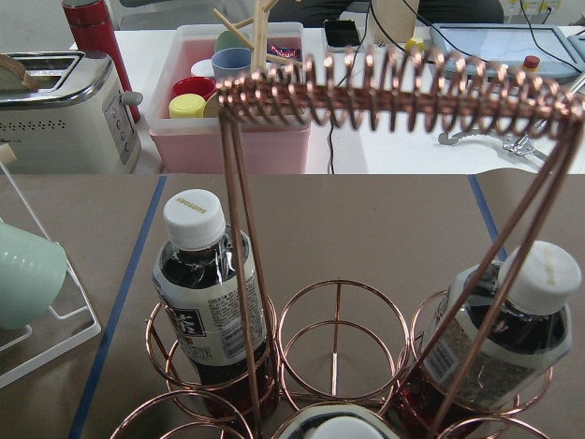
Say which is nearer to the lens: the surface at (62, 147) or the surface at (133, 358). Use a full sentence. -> In the depth comparison of the surface at (62, 147) and the surface at (133, 358), the closer one is the surface at (133, 358).
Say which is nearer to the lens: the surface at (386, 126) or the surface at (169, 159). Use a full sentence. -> In the depth comparison of the surface at (386, 126) and the surface at (169, 159), the closer one is the surface at (169, 159).
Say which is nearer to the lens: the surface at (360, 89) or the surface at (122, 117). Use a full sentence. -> In the depth comparison of the surface at (360, 89) and the surface at (122, 117), the closer one is the surface at (360, 89).
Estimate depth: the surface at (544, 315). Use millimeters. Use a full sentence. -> The surface at (544, 315) has a depth from the camera of 207 mm.
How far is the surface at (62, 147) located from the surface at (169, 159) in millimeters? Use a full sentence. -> The surface at (169, 159) lies at a distance from the surface at (62, 147) of about 145 mm.
